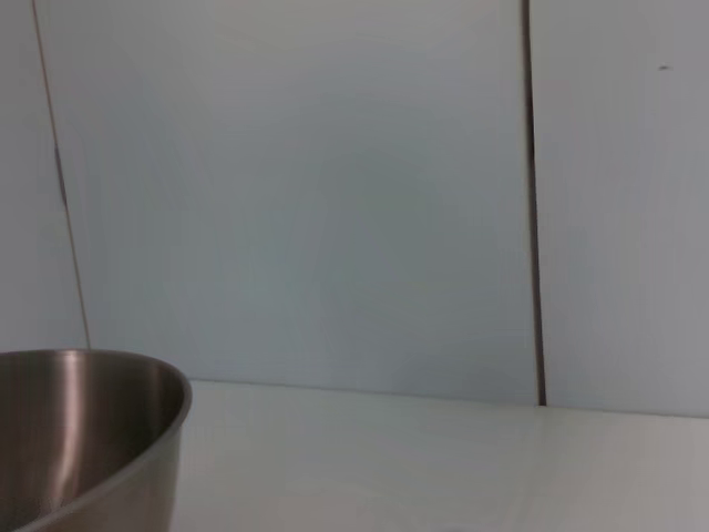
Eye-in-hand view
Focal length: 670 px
the surface at 26,423 z distance from camera:
31.9 centimeters
direct distance the surface at 322,118–the surface at 247,480:
24.4 centimeters
Euclidean the surface at 660,118–the surface at 277,118:
25.2 centimeters
Distance (the surface at 543,405, the surface at 26,423):
31.1 centimeters
the surface at 543,405 vs the surface at 38,489 closest:
The surface at 38,489
farthest of the surface at 247,480 and the surface at 322,118:
The surface at 322,118
the surface at 660,118 depth estimate:
38.6 centimeters
